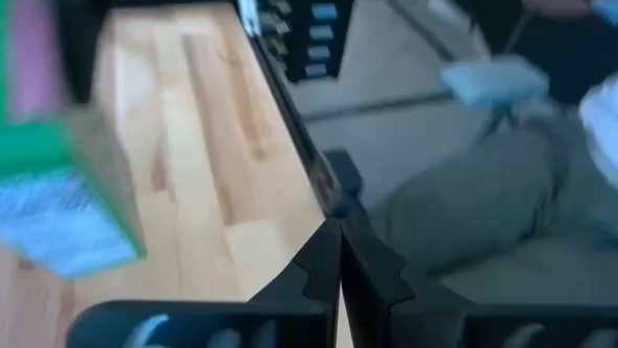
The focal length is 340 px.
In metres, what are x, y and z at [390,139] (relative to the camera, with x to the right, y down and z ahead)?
(0.392, -0.168, 1.628)

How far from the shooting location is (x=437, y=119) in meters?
1.747

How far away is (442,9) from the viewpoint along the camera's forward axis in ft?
8.343

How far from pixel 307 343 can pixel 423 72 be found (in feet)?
7.113

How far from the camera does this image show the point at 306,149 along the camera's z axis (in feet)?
1.247

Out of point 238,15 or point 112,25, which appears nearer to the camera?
point 112,25

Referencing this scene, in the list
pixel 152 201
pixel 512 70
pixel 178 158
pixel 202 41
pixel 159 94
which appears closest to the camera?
pixel 152 201

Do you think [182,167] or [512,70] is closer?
[182,167]

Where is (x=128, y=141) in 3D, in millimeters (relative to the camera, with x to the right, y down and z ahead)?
(-194, -35, 363)

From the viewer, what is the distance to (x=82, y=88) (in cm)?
14.2

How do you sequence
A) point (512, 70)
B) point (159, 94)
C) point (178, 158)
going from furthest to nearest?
point (512, 70)
point (159, 94)
point (178, 158)

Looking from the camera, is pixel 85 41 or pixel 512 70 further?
pixel 512 70

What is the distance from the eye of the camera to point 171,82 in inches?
16.87

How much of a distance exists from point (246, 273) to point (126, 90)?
283 mm

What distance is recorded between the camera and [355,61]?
198.5 centimetres

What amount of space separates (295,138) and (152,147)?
0.155m

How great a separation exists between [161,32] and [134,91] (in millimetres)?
134

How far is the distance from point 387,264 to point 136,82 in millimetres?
441

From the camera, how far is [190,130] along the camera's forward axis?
38.2cm

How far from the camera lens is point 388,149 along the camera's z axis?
158.2 cm

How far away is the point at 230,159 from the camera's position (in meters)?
0.361

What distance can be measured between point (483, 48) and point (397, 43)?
0.595 meters

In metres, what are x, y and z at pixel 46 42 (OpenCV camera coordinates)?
(-0.099, -0.050, 0.127)
